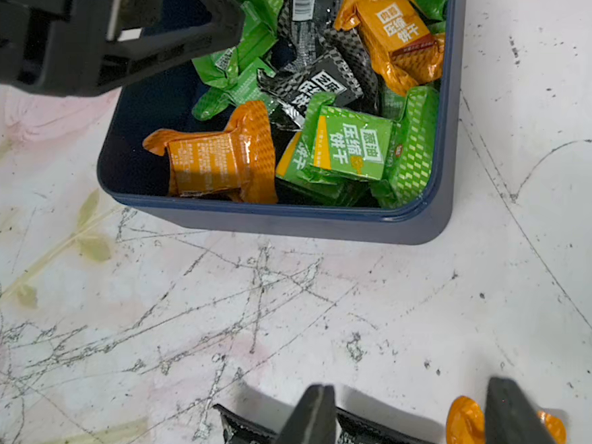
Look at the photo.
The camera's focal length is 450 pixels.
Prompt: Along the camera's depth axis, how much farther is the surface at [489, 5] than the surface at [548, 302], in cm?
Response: The surface at [489, 5] is 4.9 centimetres farther back.

